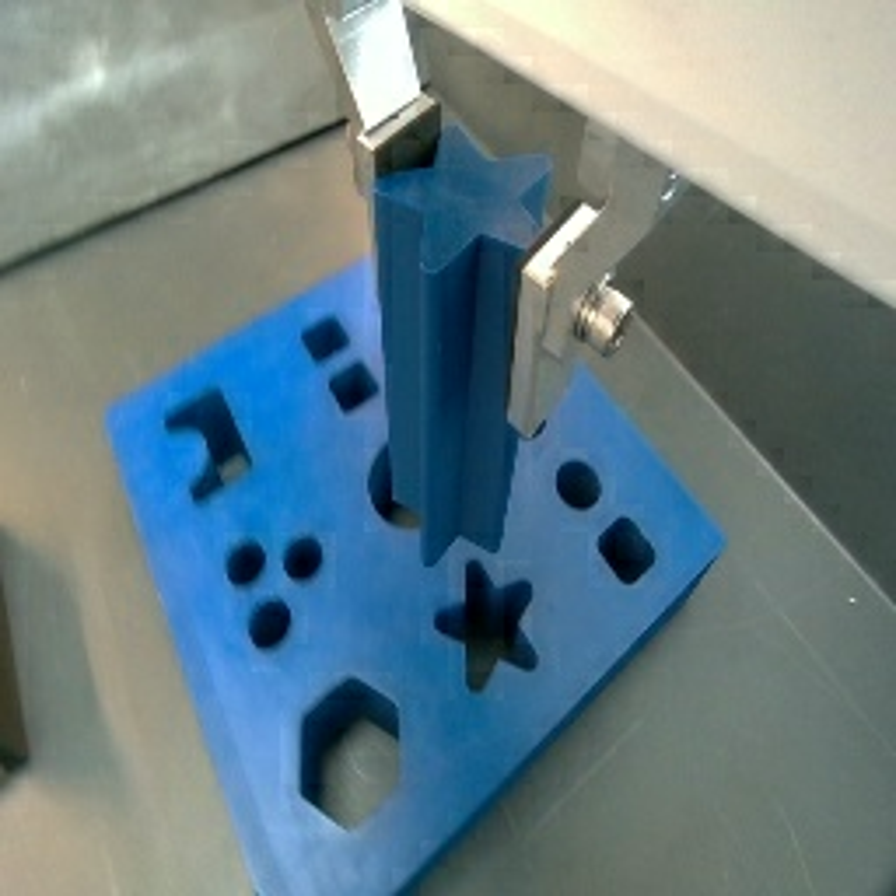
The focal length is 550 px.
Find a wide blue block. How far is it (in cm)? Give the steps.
Pixel: (295, 610)
Edge pixels: (193, 358), (528, 757)
Size in pixels = sqrt((528 - 193)^2 + (757 - 358)^2) = 521 px
True size ≈ 23.5 cm
Depth = focal length * true size / size in pixels = 550 * 23.5 / 521 = 24.8 cm
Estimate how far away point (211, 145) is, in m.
0.459
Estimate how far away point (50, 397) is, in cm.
36.0
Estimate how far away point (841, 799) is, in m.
0.257
